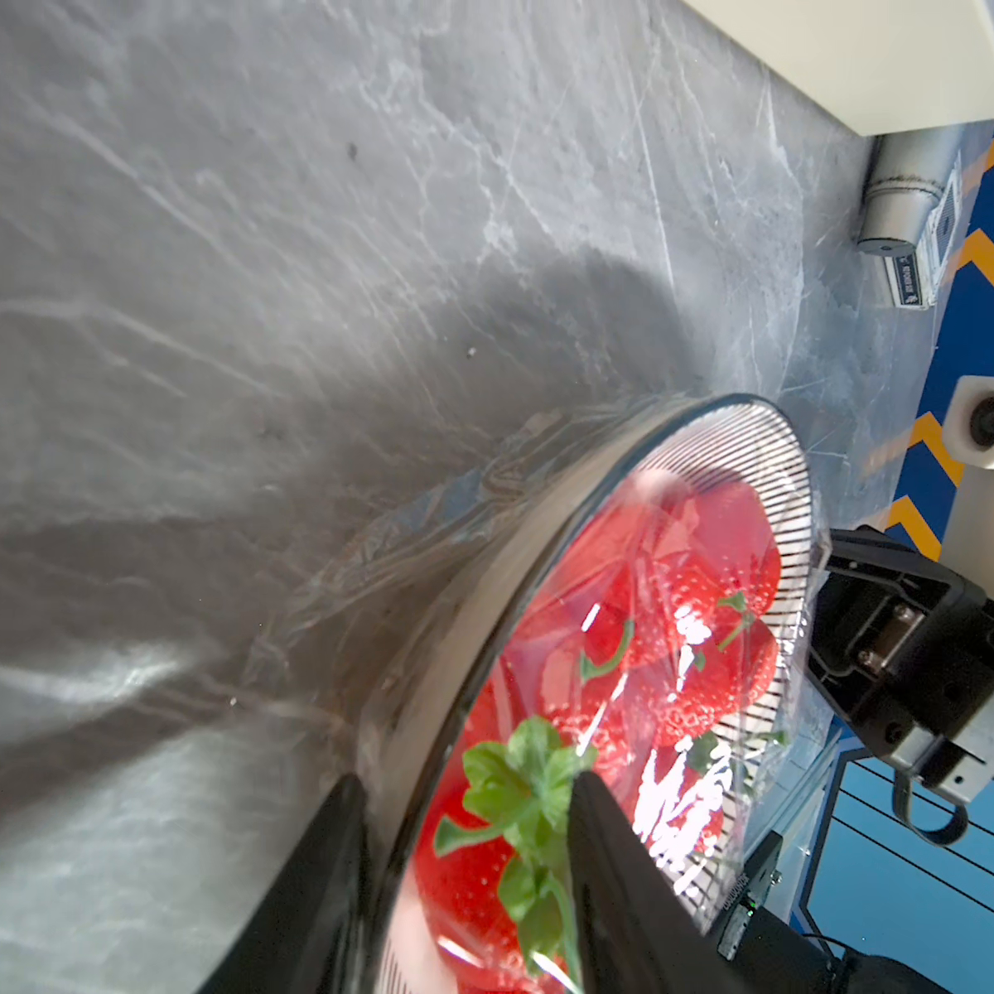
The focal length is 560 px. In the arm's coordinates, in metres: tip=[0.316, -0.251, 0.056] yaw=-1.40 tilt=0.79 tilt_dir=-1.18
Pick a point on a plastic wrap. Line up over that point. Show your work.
Plastic wrap: pixel (626, 595)
Going straight down, the gripper lands at: (351, 695)
Gap right in the picture ≈ 0.049 m
Gap up in the picture ≈ 0.019 m
Picture right, in the arm's axes = (cos(yaw), sin(yaw)) = (cos(-1.40), sin(-1.40)) = (0.170, -0.985)
Picture up, in the arm's axes = (-sin(yaw), cos(yaw)) = (0.985, 0.170)
Move = gap right · picture right + gap up · picture up = 0.049 · (0.170, -0.985) + 0.019 · (0.985, 0.170) = (0.027, -0.045) m
Goal = tip + move = (0.316, -0.251) + (0.027, -0.045) = (0.343, -0.296) m
Length of the move = √(0.027² + (-0.045)²) = 0.052 m
Lined up before the move (within 0.02 m)? 0.052 ≥ 0.02, so no
